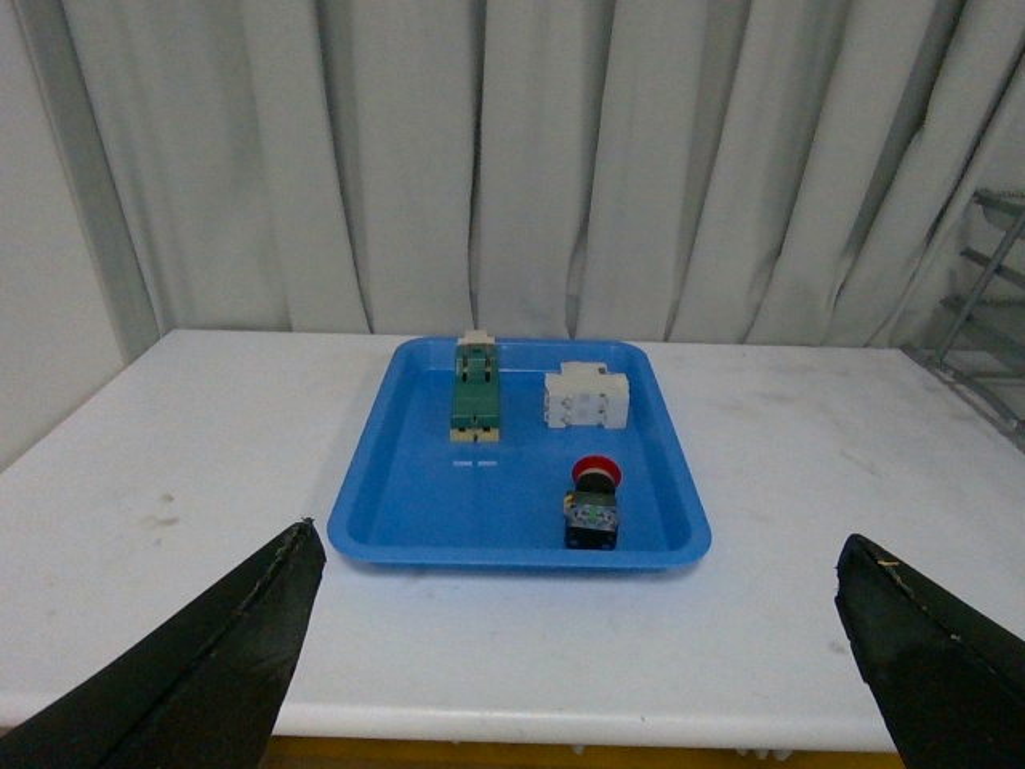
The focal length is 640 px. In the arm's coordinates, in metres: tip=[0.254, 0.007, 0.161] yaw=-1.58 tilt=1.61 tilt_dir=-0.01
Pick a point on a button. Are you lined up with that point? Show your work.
Button: pixel (591, 502)
Where the gripper would land if lowered straight down: below the image
Gap right in the image ≈ 0.053 m
Gap up in the image ≈ 0.292 m
Image right, in the arm's axes = (cos(yaw), sin(yaw)) = (cos(-1.58), sin(-1.58)) = (-0.009, -1.000)
Image up, in the arm's axes = (-sin(yaw), cos(yaw)) = (1.000, -0.009)
Move = gap right · image right + gap up · image up = 0.053 · (-0.009, -1.000) + 0.292 · (1.000, -0.009) = (0.292, -0.056) m
Goal = tip + move = (0.254, 0.007) + (0.292, -0.056) = (0.546, -0.049) m
Length of the move = √(0.292² + (-0.056)²) = 0.297 m
Lined up (within 0.02 m)? 0.297 ≥ 0.02, so no
